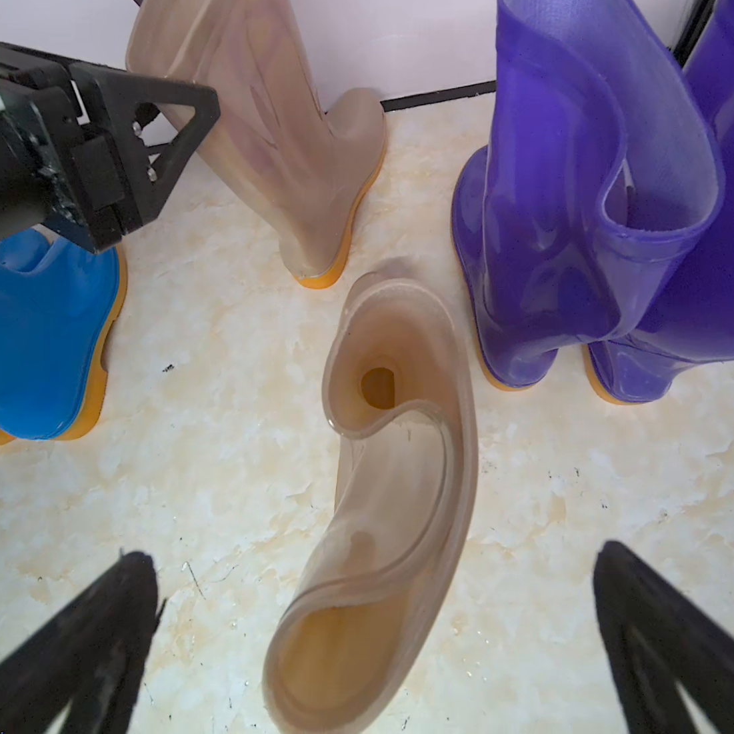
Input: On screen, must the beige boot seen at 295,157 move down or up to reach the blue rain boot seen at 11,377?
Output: down
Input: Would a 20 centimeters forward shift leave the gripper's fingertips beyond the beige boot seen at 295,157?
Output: no
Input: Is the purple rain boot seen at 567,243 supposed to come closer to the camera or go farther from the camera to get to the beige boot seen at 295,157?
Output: farther
